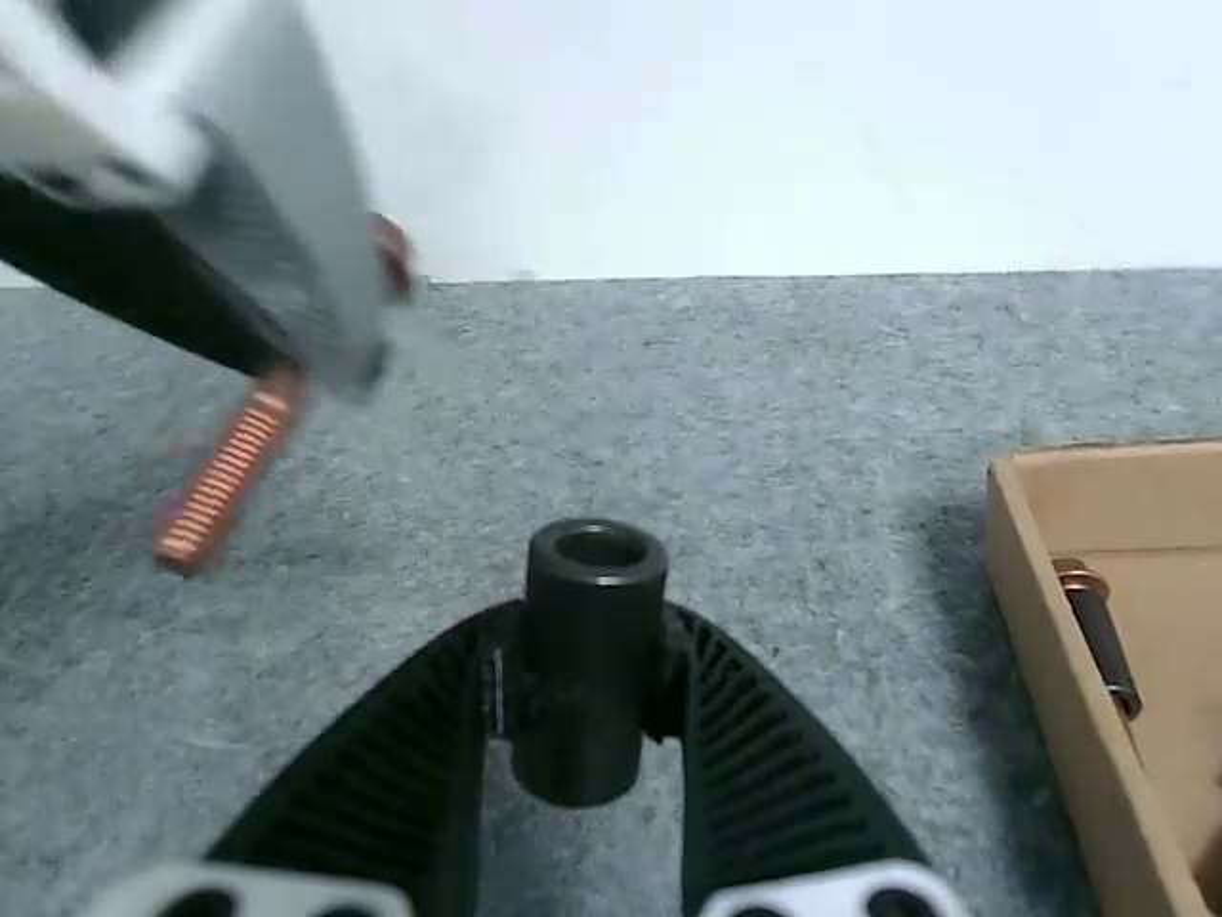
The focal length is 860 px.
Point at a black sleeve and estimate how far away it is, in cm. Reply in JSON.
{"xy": [596, 652], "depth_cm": 11.2}
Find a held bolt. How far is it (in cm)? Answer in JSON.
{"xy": [220, 480], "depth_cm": 12.9}
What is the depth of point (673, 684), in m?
0.12
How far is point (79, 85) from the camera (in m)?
0.09
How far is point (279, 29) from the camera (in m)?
0.11
